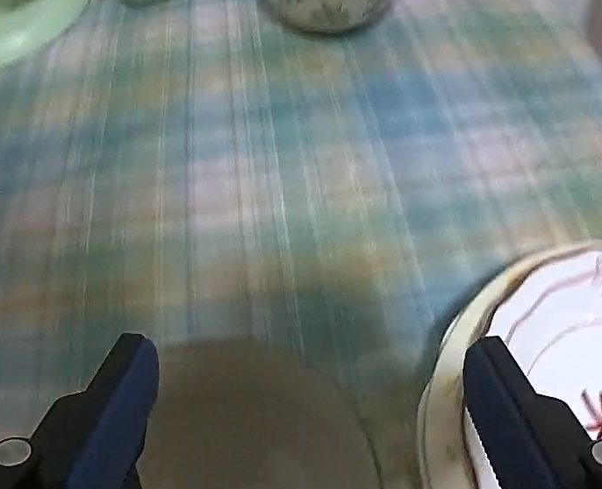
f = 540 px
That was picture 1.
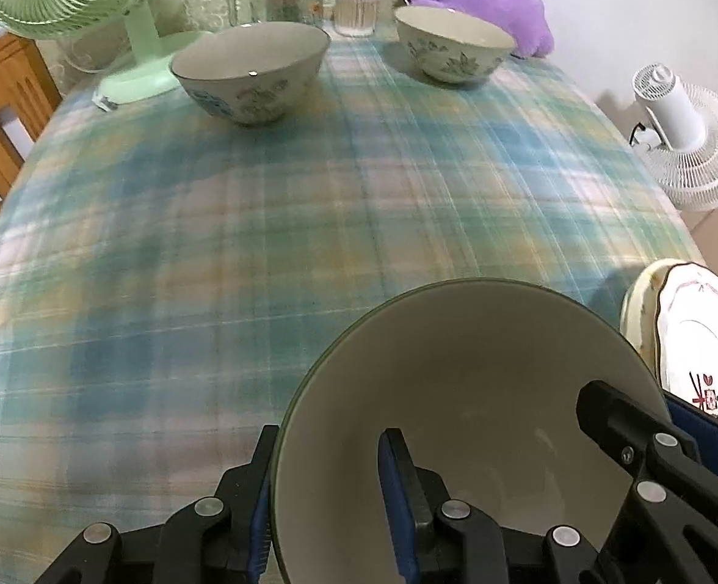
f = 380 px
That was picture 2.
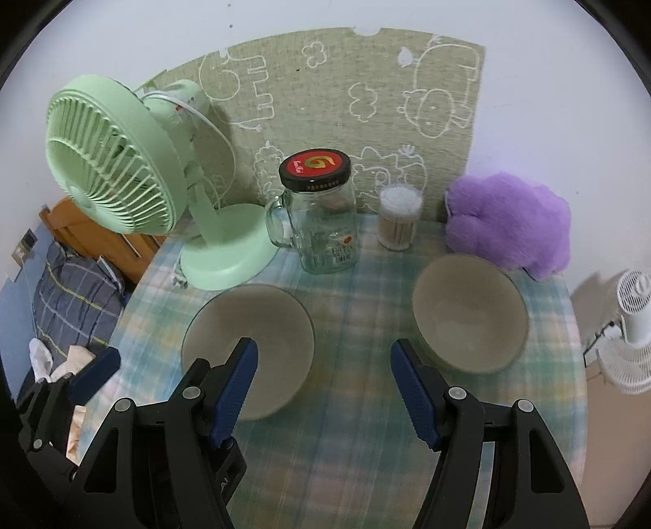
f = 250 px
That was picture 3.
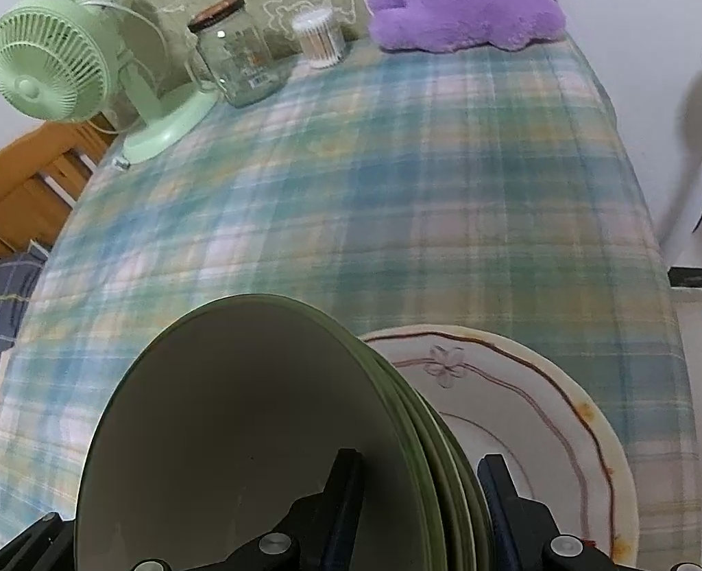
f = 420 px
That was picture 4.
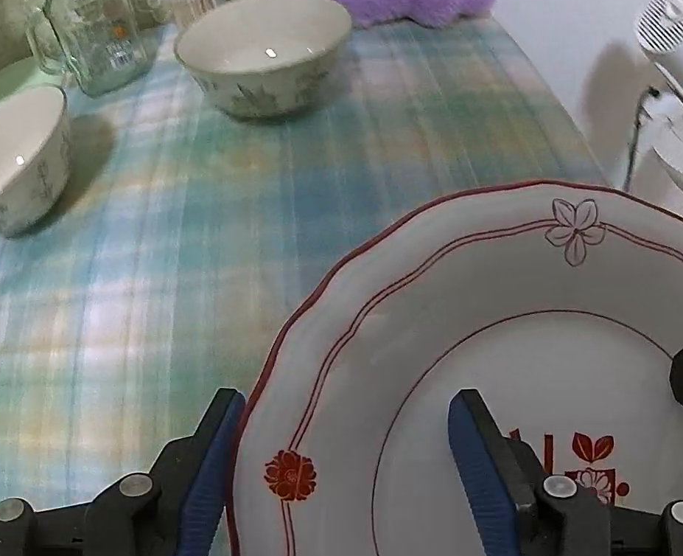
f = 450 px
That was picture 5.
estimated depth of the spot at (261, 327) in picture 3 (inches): 9
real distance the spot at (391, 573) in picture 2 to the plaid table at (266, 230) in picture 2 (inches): 8
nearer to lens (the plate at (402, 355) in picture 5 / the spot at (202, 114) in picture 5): plate at (402, 355) in picture 5
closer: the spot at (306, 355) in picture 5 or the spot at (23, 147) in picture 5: spot at (306, 355) in picture 5
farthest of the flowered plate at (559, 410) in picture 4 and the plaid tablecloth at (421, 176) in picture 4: plaid tablecloth
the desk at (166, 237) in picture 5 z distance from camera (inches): 11
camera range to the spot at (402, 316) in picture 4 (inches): 11
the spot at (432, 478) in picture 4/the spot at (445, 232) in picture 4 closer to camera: spot at (432, 478) in picture 4
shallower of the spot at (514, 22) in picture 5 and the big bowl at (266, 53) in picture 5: big bowl at (266, 53) in picture 5
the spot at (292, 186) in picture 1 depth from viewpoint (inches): 14
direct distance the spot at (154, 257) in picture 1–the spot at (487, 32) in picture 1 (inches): 13
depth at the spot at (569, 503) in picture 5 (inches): 3
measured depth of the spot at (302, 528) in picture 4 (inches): 3
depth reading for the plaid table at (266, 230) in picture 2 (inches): 9
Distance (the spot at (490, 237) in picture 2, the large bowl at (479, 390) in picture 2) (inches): 6
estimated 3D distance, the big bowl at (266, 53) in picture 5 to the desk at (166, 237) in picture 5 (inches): 6
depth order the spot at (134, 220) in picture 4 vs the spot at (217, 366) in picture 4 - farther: spot at (134, 220) in picture 4
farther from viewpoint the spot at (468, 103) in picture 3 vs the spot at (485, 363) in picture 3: spot at (468, 103) in picture 3
